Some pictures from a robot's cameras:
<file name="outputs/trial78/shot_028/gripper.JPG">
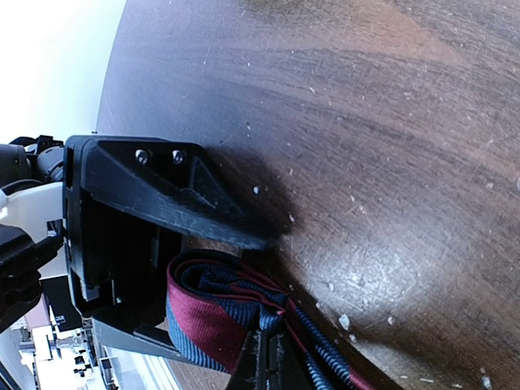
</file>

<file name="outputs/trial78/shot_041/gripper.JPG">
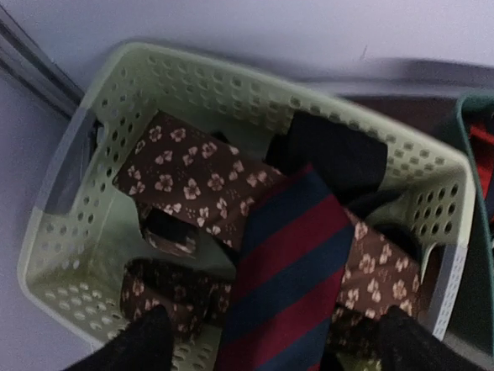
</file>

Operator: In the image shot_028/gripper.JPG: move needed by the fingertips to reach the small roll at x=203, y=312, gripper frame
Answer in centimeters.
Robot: 2.2 left; 1.4 up; 0.1 forward
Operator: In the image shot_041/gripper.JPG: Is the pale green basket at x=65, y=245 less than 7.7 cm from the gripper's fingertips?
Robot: no
